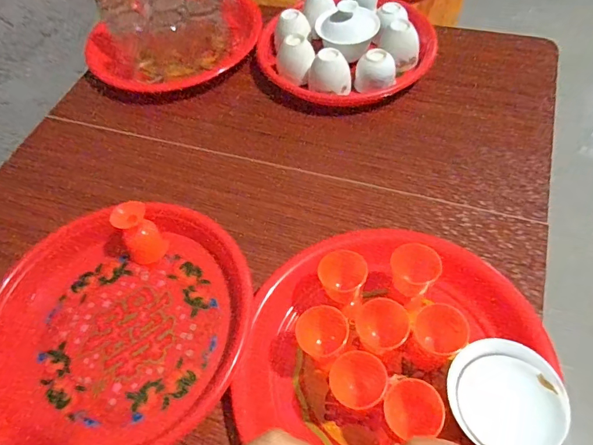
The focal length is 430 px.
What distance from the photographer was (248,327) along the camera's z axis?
38.1cm

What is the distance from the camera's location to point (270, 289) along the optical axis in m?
0.401

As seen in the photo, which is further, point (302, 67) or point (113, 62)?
point (113, 62)

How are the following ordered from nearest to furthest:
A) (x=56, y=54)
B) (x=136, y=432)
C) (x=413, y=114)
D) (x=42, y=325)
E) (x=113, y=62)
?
(x=136, y=432) → (x=42, y=325) → (x=413, y=114) → (x=113, y=62) → (x=56, y=54)

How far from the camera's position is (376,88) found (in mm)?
561

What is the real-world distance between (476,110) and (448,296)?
26.7 centimetres

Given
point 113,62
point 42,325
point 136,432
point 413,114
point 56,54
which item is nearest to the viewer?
point 136,432

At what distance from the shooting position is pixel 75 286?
442 mm

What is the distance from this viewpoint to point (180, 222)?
457 millimetres

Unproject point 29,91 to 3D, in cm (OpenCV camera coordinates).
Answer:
(-48.2, -23.6, 77.9)

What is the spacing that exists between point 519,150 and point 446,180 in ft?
0.288

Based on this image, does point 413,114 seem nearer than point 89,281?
No

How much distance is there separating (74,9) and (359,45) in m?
0.584

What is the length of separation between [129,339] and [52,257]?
12.9cm

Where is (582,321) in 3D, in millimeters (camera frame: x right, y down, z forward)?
(666, 233, 988)

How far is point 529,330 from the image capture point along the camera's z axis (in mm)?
363

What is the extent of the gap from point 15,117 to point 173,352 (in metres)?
0.617

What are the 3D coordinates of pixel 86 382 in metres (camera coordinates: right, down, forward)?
(-0.194, 0.148, 0.387)

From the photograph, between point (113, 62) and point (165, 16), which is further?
point (113, 62)

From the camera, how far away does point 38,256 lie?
445 millimetres

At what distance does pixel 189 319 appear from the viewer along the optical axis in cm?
41.1

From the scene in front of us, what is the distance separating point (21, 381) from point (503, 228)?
491 mm

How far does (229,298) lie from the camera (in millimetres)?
415
